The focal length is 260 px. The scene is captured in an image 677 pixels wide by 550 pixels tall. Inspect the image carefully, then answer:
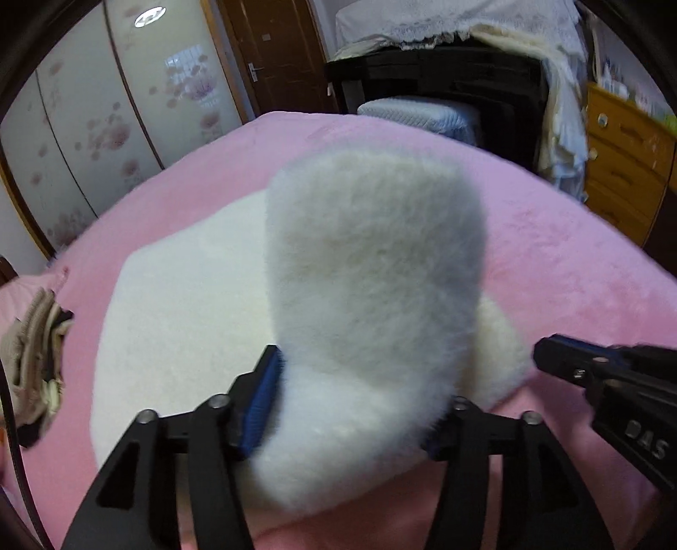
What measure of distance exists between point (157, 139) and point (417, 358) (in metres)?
2.169

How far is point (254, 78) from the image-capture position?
184.8cm

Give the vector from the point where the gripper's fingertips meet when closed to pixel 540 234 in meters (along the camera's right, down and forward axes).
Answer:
(0.216, -0.091, 0.080)

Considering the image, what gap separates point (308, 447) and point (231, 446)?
2.4cm

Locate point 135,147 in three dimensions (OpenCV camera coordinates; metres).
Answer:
(-1.489, -1.038, 1.284)

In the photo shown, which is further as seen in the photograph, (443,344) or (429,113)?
(429,113)

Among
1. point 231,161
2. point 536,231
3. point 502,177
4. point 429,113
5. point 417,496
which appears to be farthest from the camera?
point 429,113

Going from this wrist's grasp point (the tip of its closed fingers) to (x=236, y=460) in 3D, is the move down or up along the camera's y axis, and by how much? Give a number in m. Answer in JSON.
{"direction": "down", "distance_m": 0.019}

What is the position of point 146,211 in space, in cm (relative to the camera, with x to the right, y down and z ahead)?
(-55.9, -22.3, 59.6)

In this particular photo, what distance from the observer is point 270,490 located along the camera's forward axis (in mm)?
62

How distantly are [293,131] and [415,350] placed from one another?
74.4 cm

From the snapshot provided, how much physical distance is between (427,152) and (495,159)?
0.118m

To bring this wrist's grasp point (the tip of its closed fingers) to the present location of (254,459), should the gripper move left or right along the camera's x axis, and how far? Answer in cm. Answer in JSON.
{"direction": "left", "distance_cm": 2.5}

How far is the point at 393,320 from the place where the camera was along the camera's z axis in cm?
7.9

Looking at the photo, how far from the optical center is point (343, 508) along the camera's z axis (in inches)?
4.33

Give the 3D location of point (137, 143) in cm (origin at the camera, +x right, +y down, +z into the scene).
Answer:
(-147.1, -106.2, 128.1)

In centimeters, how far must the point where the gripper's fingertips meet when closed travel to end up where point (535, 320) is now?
15.7

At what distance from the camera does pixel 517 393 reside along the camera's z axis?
0.132 metres

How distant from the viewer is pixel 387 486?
11.4 centimetres

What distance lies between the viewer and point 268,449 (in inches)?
2.73

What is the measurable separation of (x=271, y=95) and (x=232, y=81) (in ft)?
2.624

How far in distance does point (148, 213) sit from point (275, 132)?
460 millimetres

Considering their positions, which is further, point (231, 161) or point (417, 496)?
point (231, 161)

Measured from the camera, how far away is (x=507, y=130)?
0.850 metres

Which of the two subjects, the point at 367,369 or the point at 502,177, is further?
the point at 502,177

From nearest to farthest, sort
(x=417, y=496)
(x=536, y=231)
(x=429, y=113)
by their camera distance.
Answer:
(x=417, y=496) < (x=536, y=231) < (x=429, y=113)

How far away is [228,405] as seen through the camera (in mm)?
74
